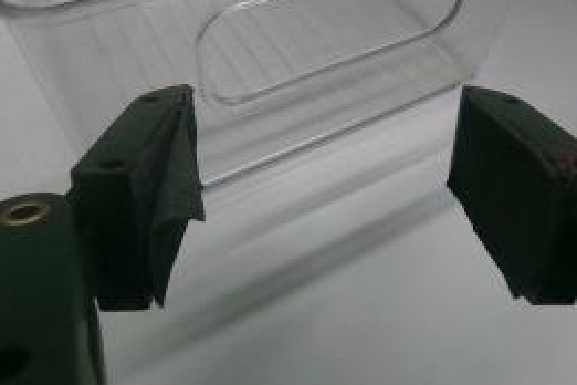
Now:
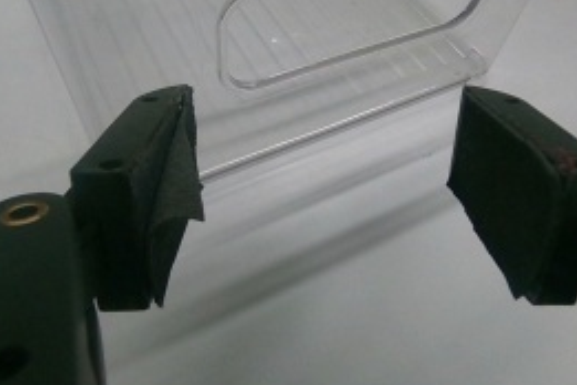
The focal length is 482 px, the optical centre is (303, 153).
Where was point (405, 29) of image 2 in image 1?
[393, 36]
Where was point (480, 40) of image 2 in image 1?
[468, 44]
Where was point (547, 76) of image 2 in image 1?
[535, 77]
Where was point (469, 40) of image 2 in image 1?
[457, 45]
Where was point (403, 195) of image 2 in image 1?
[393, 201]
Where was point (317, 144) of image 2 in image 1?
[307, 154]
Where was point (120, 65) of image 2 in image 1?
[106, 88]
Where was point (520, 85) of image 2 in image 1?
[509, 87]
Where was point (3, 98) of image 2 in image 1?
[0, 121]
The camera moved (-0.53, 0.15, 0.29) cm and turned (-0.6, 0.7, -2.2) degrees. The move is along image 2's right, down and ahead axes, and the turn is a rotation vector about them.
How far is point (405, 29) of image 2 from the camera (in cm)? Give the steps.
In image 1: (393, 36)
Lens distortion: small
Without the rotation = (393, 36) rotated by (0.6, -0.7, 2.2) degrees = (392, 34)
Parallax in x = 392 − 405 = -13 px
Pixels from centre = 392 − 303 = 89 px
Depth = (focal length × move right − pixels from centre × move ahead) ÷ parallax = (482 × (-0.53) − 89 × 0.29) ÷ (-13) = (-255.46 − 25.81) ÷ (-13) = -281.27 ÷ (-13) = 21.6 cm
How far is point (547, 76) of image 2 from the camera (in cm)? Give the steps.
In image 1: (535, 77)
Lens distortion: small
Without the rotation = (535, 77) rotated by (0.6, -0.7, 2.2) degrees = (531, 81)
Parallax in x = 531 − 547 = -16 px
Pixels from centre = 531 − 303 = 228 px
Depth = (focal length × move right − pixels from centre × move ahead) ÷ parallax = (482 × (-0.53) − 228 × 0.29) ÷ (-16) = (-255.46 − 66.12) ÷ (-16) = -321.58 ÷ (-16) = 20.1 cm
